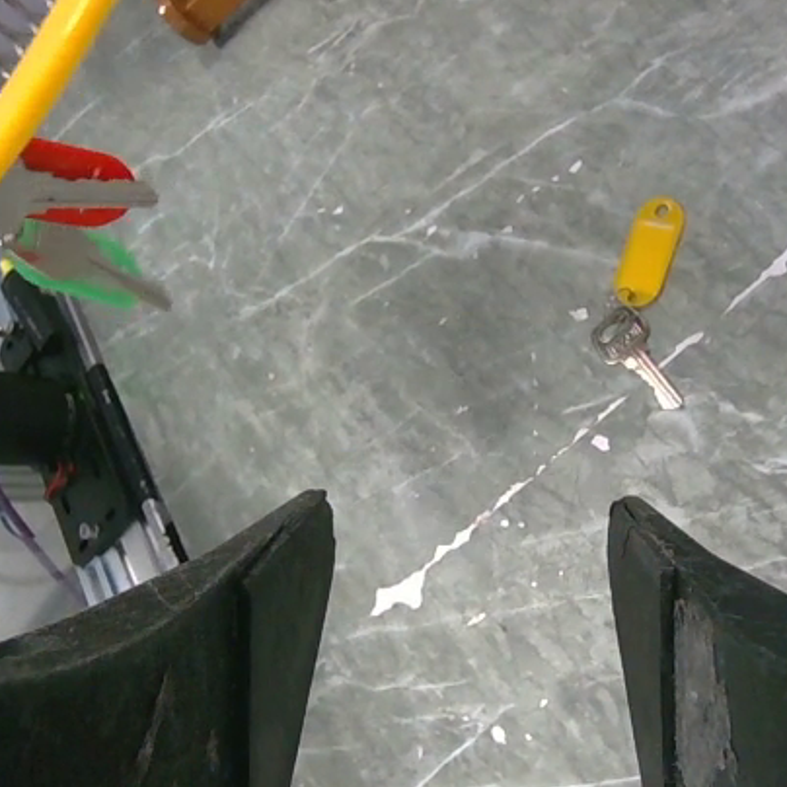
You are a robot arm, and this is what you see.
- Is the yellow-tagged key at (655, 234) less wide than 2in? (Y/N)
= Y
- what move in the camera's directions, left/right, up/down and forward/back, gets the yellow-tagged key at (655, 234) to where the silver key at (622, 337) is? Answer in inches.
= left: 0.5; down: 1.7; forward: 0.2
